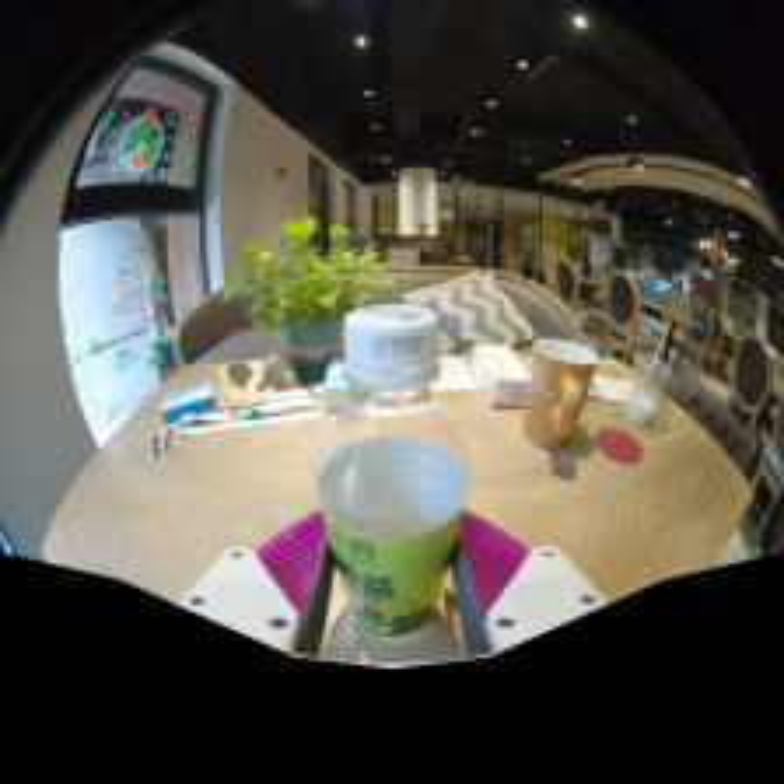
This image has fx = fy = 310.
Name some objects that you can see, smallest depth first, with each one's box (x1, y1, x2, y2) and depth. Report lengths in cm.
1. brown mug: [522, 340, 598, 448], 31.5 cm
2. red round coaster: [595, 427, 644, 466], 35.8 cm
3. clear plastic cup: [626, 354, 672, 427], 38.2 cm
4. white box: [322, 360, 350, 413], 44.5 cm
5. white box: [472, 346, 528, 410], 46.6 cm
6. green potted plant: [220, 214, 396, 382], 48.3 cm
7. brown paper bag: [217, 354, 301, 410], 49.6 cm
8. gray zigzag pillow: [424, 276, 536, 350], 128.2 cm
9. black chair: [602, 270, 658, 364], 190.1 cm
10. black chair: [556, 259, 609, 332], 254.9 cm

